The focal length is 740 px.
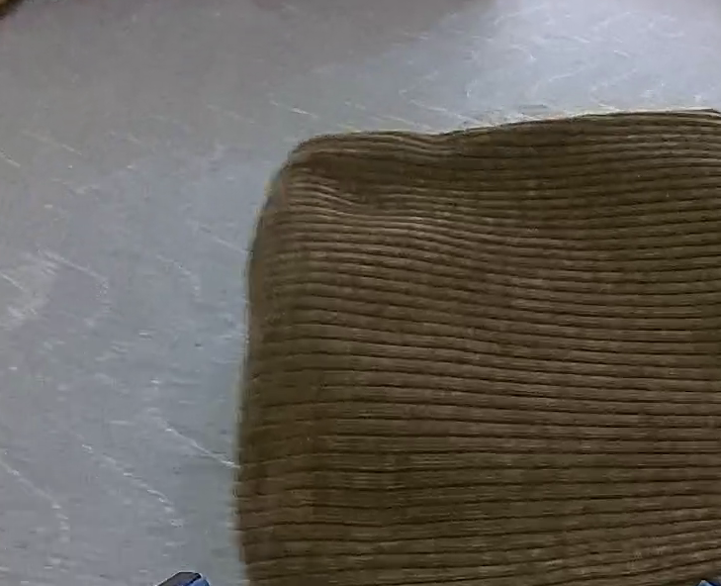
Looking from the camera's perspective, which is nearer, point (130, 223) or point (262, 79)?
point (130, 223)

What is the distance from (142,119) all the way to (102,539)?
0.36 metres

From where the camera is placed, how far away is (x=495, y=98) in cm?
58.3

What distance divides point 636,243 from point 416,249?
0.10m

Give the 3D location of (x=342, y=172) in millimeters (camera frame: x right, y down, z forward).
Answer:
(-9, -58, 352)

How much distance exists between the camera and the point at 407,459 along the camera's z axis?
0.26 meters

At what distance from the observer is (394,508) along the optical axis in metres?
0.25

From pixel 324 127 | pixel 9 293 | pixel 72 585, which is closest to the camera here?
pixel 72 585

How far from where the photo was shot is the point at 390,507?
0.25 metres

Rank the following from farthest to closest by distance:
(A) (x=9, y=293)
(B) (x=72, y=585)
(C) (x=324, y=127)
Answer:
1. (C) (x=324, y=127)
2. (A) (x=9, y=293)
3. (B) (x=72, y=585)

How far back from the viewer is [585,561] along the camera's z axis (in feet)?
0.76

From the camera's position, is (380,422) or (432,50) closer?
(380,422)

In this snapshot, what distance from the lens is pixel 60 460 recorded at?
32.8cm

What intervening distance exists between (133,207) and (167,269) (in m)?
0.07

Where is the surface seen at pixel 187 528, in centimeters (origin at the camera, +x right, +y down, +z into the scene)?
(-7.7, 9.9, 30.3)

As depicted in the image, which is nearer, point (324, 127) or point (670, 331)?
point (670, 331)

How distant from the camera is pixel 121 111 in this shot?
574 mm

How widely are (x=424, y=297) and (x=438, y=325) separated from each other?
14 mm

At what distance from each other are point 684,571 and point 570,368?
0.10m

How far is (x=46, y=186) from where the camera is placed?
1.628 feet

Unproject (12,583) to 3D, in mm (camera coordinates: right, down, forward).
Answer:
(-157, 119, 280)

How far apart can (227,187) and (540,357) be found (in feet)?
0.90

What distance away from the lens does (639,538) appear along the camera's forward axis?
0.24 meters
